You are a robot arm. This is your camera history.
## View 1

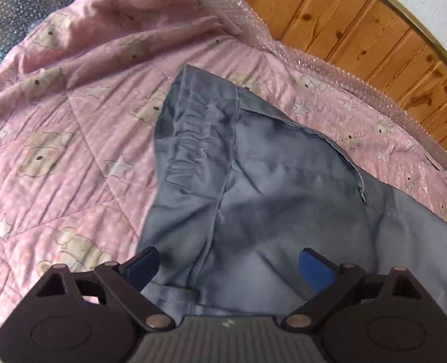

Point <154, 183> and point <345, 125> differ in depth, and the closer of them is point <154, 183>.
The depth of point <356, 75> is 37.8cm.
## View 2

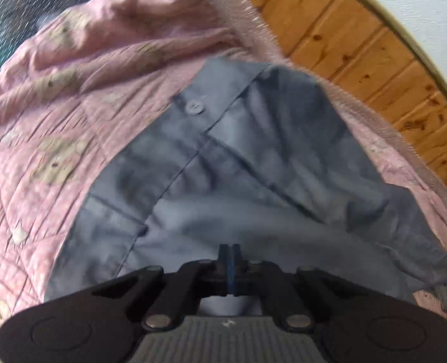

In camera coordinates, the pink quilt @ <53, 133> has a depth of 20.4cm.
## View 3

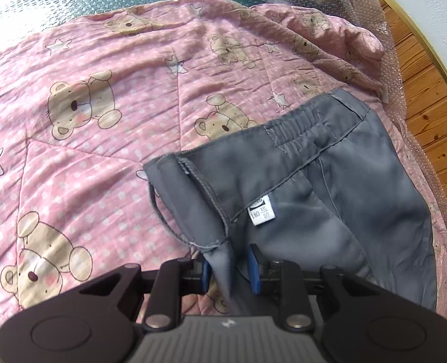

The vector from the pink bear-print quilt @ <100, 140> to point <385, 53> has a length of 61.4cm.
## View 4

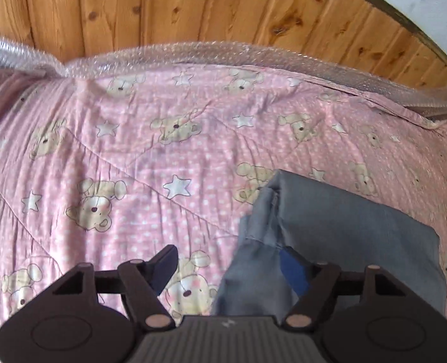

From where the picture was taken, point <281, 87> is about 35.4cm away.
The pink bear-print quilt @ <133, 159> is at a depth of 24.7cm.
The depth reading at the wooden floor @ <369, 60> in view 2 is 32.7cm.
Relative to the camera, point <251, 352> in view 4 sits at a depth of 4.6cm.
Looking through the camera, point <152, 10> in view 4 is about 26.1cm away.
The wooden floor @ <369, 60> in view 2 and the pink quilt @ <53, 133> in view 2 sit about 49.1cm from each other.
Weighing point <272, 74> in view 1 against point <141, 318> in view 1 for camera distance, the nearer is point <141, 318> in view 1.
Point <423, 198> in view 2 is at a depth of 45.8cm.
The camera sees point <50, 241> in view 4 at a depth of 18.3cm.
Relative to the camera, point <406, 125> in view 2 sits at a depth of 39.9cm.
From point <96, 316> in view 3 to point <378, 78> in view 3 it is 64.7cm.
